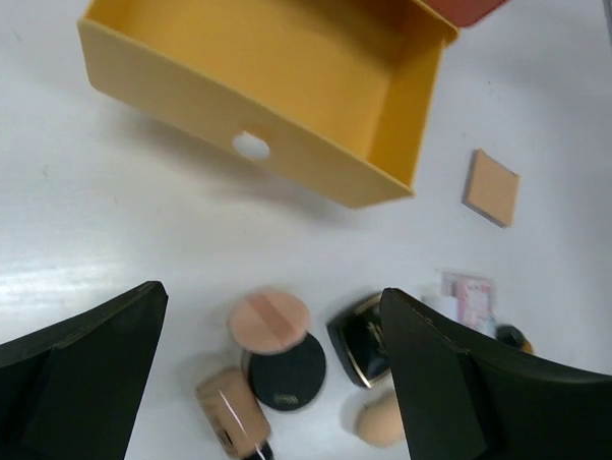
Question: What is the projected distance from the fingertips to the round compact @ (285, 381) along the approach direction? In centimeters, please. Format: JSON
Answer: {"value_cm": 2.9}

